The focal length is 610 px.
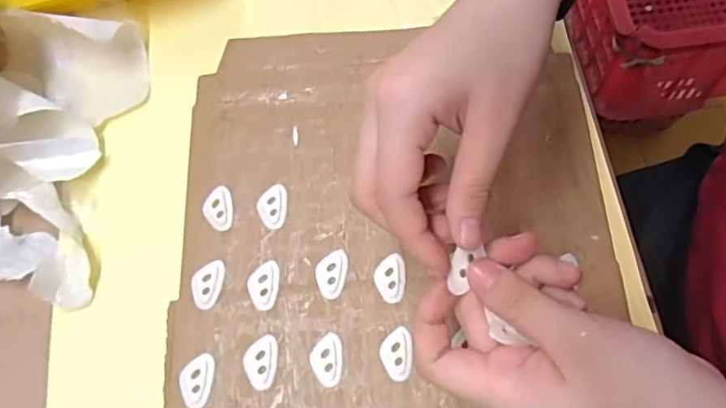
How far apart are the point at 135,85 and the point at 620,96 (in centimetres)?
58.7

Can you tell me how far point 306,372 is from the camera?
32.9 centimetres

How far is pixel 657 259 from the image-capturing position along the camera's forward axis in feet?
1.45

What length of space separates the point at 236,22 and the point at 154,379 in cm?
21.8

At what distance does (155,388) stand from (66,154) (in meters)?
0.14

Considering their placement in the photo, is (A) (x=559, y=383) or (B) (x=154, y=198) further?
(B) (x=154, y=198)

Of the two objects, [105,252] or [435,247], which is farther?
[105,252]

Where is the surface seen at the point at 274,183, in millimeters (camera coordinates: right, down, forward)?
(-49, -13, 363)

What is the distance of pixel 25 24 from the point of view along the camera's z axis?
0.39 m

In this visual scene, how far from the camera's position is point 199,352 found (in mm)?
339

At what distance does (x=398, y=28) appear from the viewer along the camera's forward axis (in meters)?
0.39

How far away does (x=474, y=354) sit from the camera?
259 mm

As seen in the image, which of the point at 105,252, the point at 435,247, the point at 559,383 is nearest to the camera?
the point at 559,383

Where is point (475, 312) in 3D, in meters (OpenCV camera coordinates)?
(0.050, 0.047, 0.269)

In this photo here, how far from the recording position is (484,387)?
0.810 ft

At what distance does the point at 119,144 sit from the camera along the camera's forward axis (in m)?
0.38

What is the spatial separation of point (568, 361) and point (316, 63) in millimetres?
239

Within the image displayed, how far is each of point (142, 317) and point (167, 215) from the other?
56 mm

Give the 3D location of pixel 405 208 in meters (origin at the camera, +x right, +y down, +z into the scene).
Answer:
(0.018, 0.002, 0.254)

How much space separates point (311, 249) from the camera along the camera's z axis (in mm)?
350

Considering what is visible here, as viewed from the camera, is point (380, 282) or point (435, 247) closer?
point (435, 247)

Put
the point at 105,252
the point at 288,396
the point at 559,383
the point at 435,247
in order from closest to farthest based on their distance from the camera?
the point at 559,383 < the point at 435,247 < the point at 288,396 < the point at 105,252

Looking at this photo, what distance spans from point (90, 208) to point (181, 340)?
0.10 m
